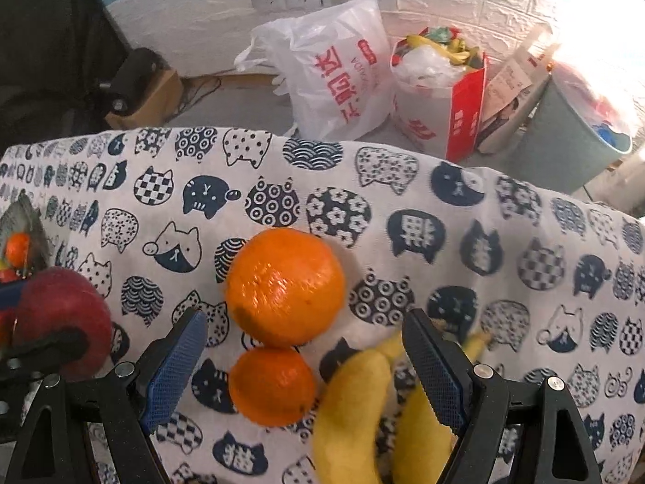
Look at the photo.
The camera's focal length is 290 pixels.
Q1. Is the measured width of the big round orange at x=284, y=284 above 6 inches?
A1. Nope

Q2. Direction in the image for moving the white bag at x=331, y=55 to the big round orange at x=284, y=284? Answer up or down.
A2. Down

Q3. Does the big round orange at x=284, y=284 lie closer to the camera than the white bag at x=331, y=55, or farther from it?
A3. Closer

